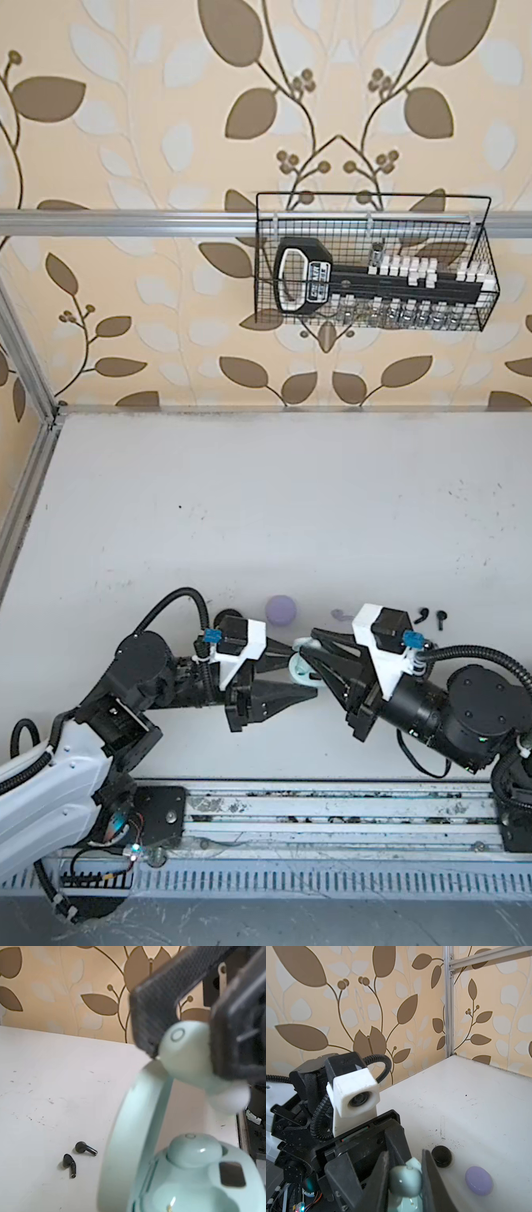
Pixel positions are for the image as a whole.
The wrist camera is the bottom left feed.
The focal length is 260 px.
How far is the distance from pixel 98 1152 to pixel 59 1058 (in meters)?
0.32

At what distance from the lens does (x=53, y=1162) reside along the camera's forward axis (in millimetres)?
402

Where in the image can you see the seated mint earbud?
[194,1150]

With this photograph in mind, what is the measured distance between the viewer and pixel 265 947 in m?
0.06

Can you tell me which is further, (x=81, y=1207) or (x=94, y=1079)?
(x=94, y=1079)

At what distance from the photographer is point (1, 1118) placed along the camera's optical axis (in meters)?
0.49

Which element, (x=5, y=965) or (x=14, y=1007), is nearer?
(x=5, y=965)

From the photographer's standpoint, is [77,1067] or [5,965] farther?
[5,965]

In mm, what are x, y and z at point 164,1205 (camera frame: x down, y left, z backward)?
(31, -9, -71)

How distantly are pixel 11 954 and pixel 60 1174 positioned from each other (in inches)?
26.00

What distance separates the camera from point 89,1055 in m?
0.68

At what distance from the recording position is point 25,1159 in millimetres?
411

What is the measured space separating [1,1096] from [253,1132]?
44.7 centimetres

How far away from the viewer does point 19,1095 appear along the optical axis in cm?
54.0

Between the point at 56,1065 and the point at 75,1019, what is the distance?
0.808 feet

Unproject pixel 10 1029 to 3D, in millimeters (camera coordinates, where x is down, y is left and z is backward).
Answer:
(-133, 320, -818)

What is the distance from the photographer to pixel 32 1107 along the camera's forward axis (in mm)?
509

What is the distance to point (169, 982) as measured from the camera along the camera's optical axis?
0.225 feet
